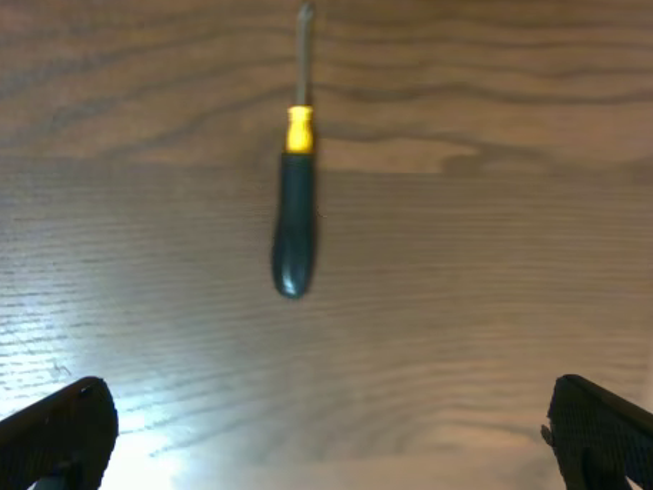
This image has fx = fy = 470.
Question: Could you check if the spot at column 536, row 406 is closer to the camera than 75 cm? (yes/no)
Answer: Yes

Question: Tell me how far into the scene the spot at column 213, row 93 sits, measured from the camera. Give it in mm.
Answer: About 233 mm

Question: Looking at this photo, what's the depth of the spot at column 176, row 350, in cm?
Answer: About 25.5 cm

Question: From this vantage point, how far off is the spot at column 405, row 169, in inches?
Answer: About 10.2 in

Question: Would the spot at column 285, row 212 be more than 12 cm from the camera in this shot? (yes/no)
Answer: Yes

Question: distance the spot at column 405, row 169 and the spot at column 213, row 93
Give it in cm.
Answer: About 11.0 cm

